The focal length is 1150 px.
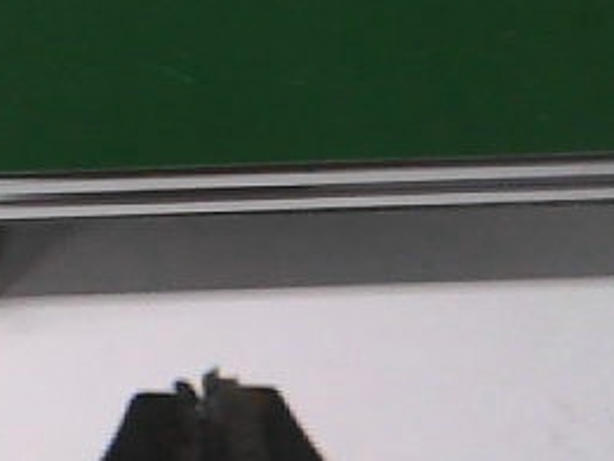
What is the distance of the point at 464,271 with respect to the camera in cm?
38.2

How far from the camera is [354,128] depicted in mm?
320

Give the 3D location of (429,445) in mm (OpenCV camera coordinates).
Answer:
(36, 64, 351)

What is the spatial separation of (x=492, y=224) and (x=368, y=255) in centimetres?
4.4

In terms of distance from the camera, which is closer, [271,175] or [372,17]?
[271,175]

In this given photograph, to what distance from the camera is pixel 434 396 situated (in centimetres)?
35.9

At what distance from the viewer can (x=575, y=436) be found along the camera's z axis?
35.7 cm

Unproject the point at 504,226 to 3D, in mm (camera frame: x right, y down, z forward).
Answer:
(65, -1, 392)

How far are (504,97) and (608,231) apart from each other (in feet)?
0.287

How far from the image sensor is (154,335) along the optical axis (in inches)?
14.15

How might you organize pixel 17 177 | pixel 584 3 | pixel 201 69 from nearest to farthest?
pixel 17 177 < pixel 201 69 < pixel 584 3

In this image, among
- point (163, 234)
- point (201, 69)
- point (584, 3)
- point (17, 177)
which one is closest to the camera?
point (17, 177)

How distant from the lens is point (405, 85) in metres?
0.329

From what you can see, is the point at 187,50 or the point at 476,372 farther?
the point at 476,372

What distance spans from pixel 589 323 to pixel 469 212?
5.2cm

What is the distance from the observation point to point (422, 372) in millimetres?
362

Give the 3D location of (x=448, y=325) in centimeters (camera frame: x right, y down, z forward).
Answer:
(4.4, 3.0, 37.2)

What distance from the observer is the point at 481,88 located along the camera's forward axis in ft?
1.084

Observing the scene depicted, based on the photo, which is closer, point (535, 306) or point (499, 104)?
point (499, 104)

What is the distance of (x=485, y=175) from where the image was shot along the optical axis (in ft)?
1.054

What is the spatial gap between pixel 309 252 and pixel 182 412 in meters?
0.266

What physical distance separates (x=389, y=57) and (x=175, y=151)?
0.228 ft

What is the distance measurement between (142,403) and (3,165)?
0.198 metres
